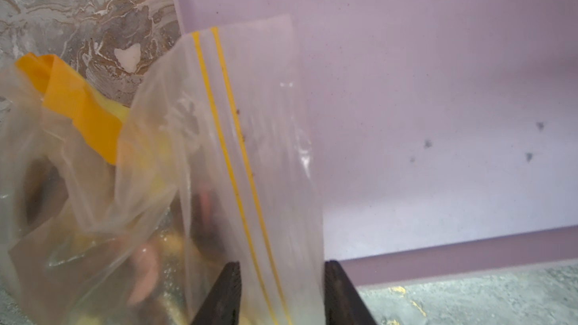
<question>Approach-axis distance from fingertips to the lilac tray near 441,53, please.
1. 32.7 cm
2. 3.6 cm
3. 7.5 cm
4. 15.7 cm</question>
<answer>3. 7.5 cm</answer>
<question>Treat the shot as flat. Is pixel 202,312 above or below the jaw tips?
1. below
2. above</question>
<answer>1. below</answer>
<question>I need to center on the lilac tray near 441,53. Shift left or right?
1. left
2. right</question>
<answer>2. right</answer>
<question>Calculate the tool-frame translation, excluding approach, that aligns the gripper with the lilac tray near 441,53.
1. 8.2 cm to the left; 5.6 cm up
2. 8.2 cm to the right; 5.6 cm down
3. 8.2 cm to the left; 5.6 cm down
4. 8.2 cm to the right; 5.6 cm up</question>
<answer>4. 8.2 cm to the right; 5.6 cm up</answer>
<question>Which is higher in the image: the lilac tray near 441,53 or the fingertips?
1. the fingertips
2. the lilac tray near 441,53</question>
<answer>2. the lilac tray near 441,53</answer>
